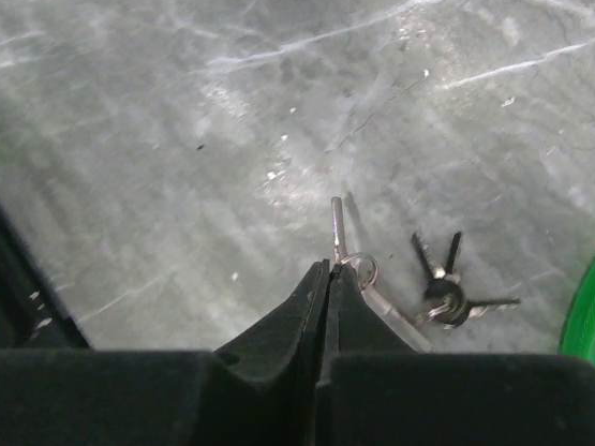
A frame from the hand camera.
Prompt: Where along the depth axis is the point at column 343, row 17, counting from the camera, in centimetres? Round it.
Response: 16 cm

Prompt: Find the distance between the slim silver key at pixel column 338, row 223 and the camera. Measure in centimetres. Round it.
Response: 18 cm

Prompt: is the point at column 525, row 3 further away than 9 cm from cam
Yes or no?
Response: yes

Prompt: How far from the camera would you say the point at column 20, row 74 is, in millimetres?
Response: 210 mm

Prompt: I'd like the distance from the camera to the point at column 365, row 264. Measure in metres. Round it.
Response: 0.17 m

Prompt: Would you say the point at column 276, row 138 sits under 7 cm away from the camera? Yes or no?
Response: no

